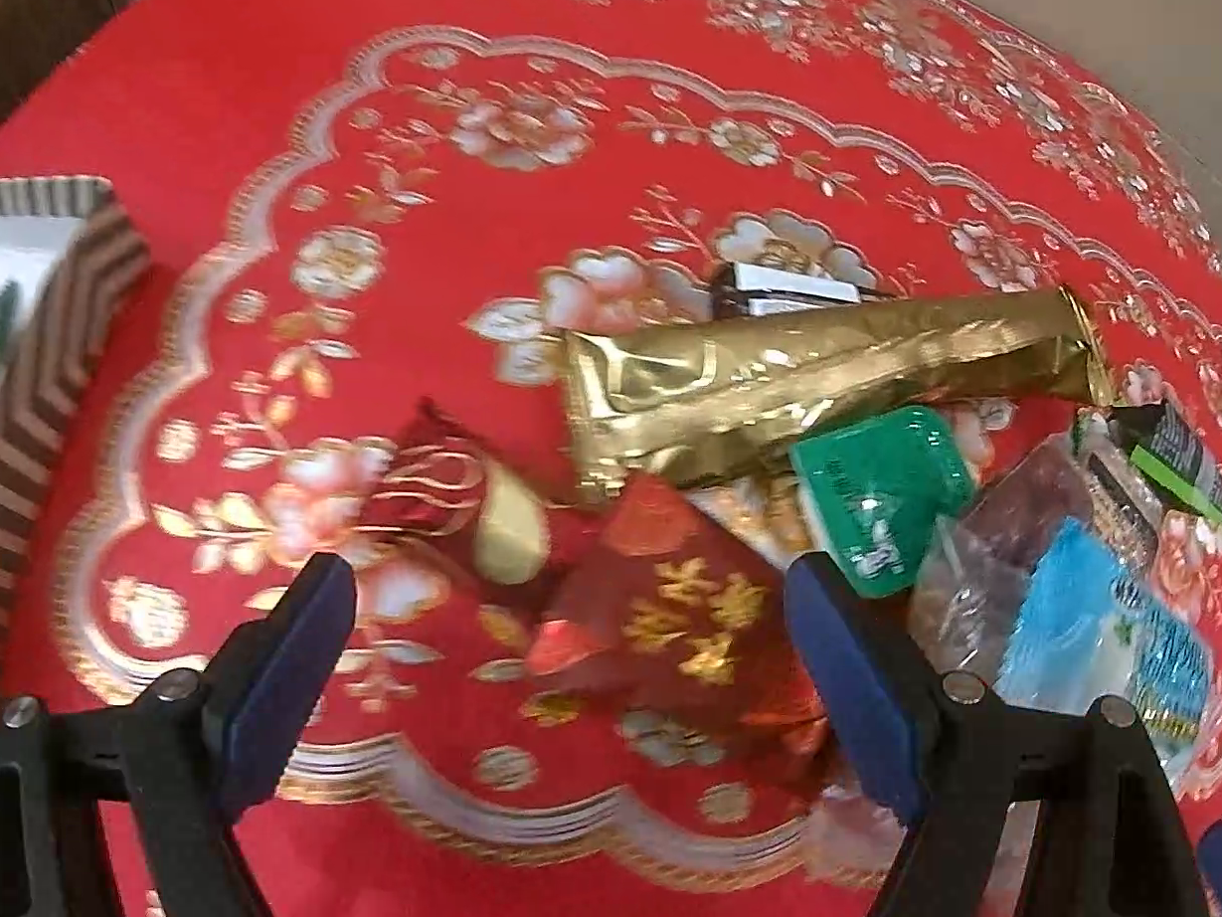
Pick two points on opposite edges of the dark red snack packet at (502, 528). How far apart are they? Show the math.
True span ~ 4.6 cm
Edges: (391, 463), (570, 569)
Span in pixels = sqrt((570 - 391)**2 + (569 - 463)**2) = 208 px
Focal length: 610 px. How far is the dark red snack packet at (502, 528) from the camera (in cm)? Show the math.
Distance from the camera = focal length * true span / span in pixels = 610 * 4.6 / 208 = 13.5 cm
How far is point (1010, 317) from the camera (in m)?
0.138
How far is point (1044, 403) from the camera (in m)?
0.175
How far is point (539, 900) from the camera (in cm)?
10.2
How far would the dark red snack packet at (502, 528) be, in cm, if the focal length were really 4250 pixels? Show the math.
Distance from the camera = focal length * true span / span in pixels = 4250 * 4.6 / 208 = 94.0 cm
